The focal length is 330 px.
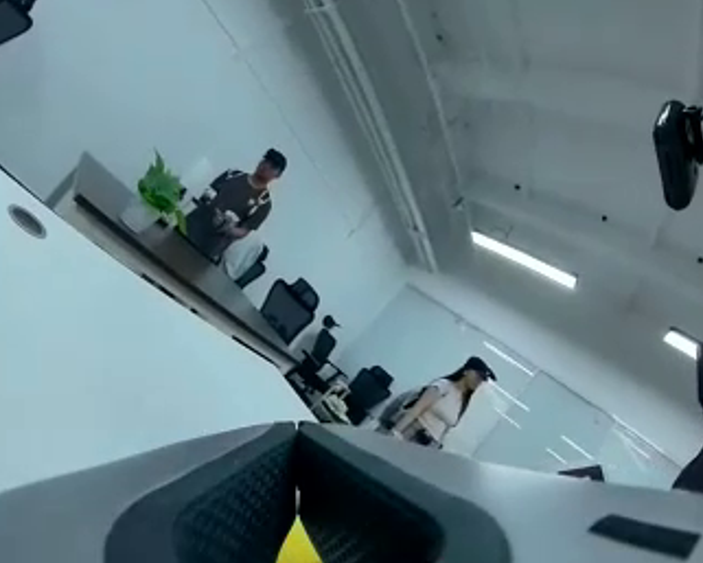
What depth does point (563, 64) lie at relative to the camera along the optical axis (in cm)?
242.7

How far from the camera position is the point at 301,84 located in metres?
3.063

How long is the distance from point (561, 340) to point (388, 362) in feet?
7.518

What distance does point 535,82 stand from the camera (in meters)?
2.759

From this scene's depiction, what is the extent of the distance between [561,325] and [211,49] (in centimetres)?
498.4

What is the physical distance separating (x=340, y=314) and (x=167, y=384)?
4.576m

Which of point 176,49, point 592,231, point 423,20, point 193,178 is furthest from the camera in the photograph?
point 592,231

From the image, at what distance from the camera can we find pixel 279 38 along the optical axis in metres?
2.693

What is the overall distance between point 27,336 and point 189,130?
2965 millimetres

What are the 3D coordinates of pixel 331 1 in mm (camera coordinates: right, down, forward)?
(-79, -2329, 2235)

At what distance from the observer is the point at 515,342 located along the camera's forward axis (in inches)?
164.13

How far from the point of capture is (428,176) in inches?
174.73

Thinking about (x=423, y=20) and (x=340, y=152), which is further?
(x=340, y=152)

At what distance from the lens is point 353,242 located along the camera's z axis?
4527 millimetres

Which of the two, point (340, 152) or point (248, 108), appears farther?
point (340, 152)

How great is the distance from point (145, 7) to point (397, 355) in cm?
495.1

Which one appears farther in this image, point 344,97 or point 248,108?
point 344,97

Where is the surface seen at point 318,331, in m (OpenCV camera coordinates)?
(-0.464, 0.736, 4.772)

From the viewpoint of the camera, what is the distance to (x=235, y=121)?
2.797m

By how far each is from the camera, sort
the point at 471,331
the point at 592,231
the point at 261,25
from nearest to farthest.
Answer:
the point at 261,25 → the point at 592,231 → the point at 471,331

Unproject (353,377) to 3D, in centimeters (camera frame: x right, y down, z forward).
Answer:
(5.1, 141.8, 483.5)

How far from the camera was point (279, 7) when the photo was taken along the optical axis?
2.544 m

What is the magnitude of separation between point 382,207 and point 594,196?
2633 mm
